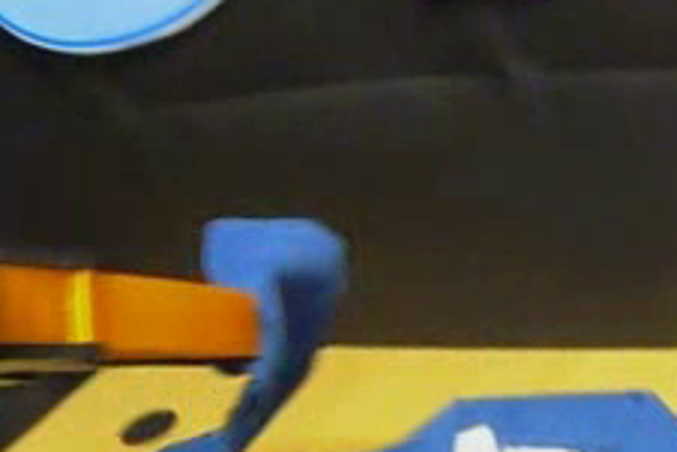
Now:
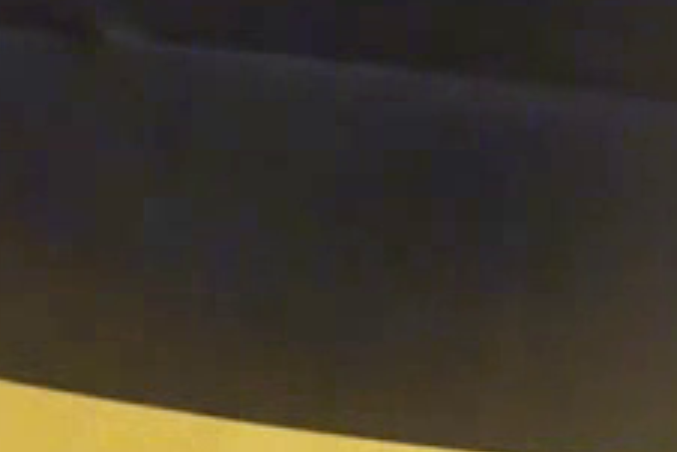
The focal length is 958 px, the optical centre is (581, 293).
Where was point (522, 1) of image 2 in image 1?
out of view
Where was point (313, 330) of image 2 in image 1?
[641, 254]
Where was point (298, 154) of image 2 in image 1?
[627, 129]
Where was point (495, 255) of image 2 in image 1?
out of view
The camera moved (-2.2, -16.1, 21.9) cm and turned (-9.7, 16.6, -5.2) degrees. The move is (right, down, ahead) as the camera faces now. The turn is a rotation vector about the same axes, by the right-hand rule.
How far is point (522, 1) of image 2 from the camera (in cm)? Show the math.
Match in image 1: out of view, so can't triangulate
Depth ≈ 26.9 cm
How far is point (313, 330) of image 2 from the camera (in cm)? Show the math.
Match in image 1: (641, 254)
Lens distortion: too large to triangulate
Depth ≈ 40.2 cm
